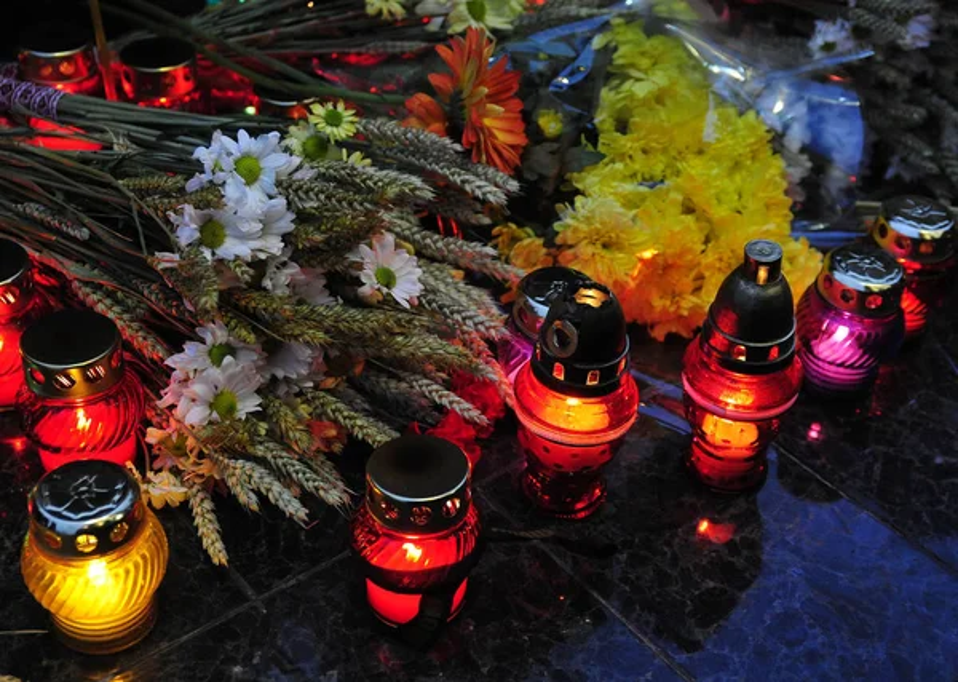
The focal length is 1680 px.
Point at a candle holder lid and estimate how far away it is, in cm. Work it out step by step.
Pixel: (752, 313)
Edge pixels: (744, 372), (764, 240)
Size in pixels = √((764 - 744)² + (372 - 240)²) = 134 px
Actual size ≈ 9.2 cm
Depth = focal length · actual size / size in pixels = 1680 · 9.2 / 134 = 115.3 cm
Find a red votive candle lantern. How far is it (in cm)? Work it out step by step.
Pixel: (743, 374)
Edge pixels: (720, 489), (765, 240)
Size in pixels = √((765 - 720)² + (489 - 240)²) = 253 px
Actual size ≈ 17.9 cm
Depth = focal length · actual size / size in pixels = 1680 · 17.9 / 253 = 118.9 cm
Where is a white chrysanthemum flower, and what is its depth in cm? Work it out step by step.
Pixel: (211, 350)
Edge pixels: (166, 360), (254, 347)
Size in pixels = √((254 - 166)² + (360 - 347)²) = 89 px
Actual size ≈ 6.1 cm
Depth = focal length · actual size / size in pixels = 1680 · 6.1 / 89 = 115.1 cm
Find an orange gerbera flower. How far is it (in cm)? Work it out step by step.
Pixel: (475, 103)
Edge pixels: (444, 45), (508, 171)
Size in pixels = √((508 - 444)² + (171 - 45)²) = 141 px
Actual size ≈ 11.0 cm
Depth = focal length · actual size / size in pixels = 1680 · 11.0 / 141 = 131.1 cm
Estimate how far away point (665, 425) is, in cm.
131.8
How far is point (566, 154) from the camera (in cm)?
138.3
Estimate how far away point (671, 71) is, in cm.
142.0
